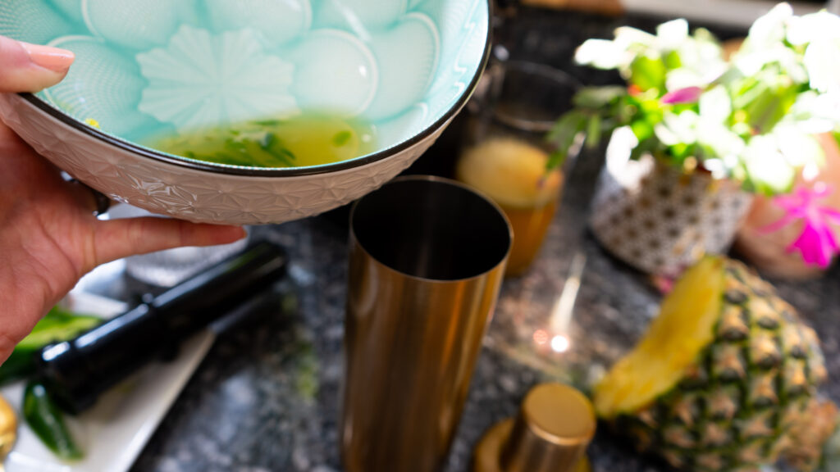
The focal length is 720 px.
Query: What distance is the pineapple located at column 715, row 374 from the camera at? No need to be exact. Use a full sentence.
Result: The distance from the camera to the pineapple located at column 715, row 374 is 45 cm.
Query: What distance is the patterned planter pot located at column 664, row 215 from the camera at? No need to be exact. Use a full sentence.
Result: The distance from the camera to the patterned planter pot located at column 664, row 215 is 58 cm.
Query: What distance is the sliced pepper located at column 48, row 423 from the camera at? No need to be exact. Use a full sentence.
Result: The distance from the camera to the sliced pepper located at column 48, row 423 is 44 cm.
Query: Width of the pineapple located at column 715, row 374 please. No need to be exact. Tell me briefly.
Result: The pineapple located at column 715, row 374 measures 12 cm across.
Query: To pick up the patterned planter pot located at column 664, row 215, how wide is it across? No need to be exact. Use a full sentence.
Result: The patterned planter pot located at column 664, row 215 measures 12 cm across.
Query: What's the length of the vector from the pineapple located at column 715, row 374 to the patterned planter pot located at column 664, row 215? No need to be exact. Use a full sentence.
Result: Taking depth into account, the pineapple located at column 715, row 374 and the patterned planter pot located at column 664, row 215 are 17 cm apart.
